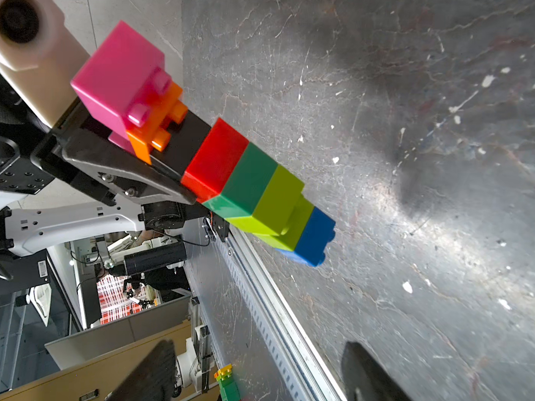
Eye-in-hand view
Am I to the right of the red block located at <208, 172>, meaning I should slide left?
yes
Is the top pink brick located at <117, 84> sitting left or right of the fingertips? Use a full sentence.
In the photo, the top pink brick located at <117, 84> is found to the left of the gripper.
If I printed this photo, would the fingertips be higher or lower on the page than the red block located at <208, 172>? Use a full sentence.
In the photo, the fingertips appear lower than the red block located at <208, 172>.
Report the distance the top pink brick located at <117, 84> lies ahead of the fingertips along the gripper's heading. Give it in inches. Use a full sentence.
The forward distance from the fingertips along the approach axis to the top pink brick located at <117, 84> is 2.2 in.
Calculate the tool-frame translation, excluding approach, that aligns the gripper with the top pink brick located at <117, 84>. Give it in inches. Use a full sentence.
It's 2.5 in to the left and 3.3 in up in the gripper's frame.
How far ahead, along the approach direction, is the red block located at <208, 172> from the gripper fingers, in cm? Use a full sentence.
The along-axis distance from the fingertips to the red block located at <208, 172> works out to 5.7 cm.
